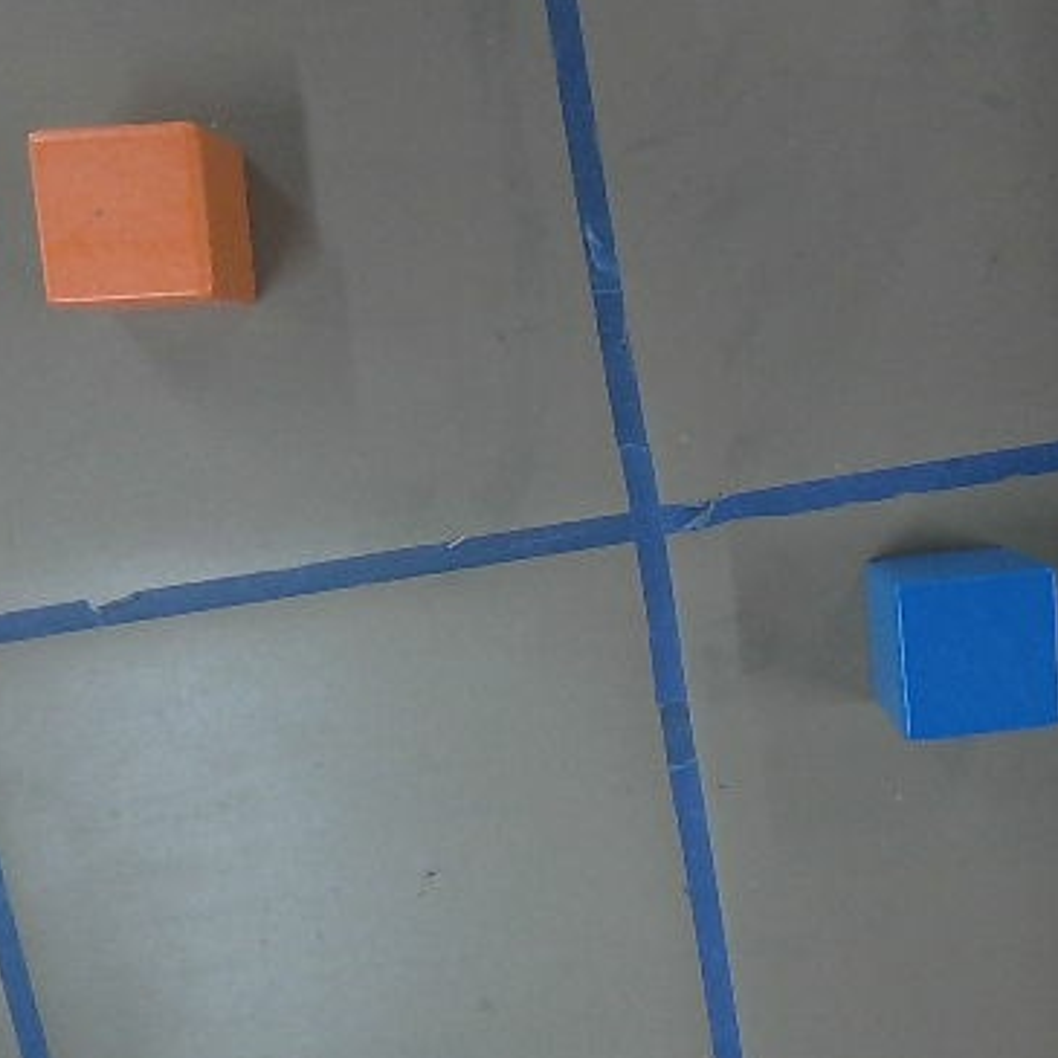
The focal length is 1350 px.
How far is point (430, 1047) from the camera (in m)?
0.484
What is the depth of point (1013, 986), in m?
0.478
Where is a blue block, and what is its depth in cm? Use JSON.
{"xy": [966, 621], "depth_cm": 40.3}
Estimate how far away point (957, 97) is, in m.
0.425
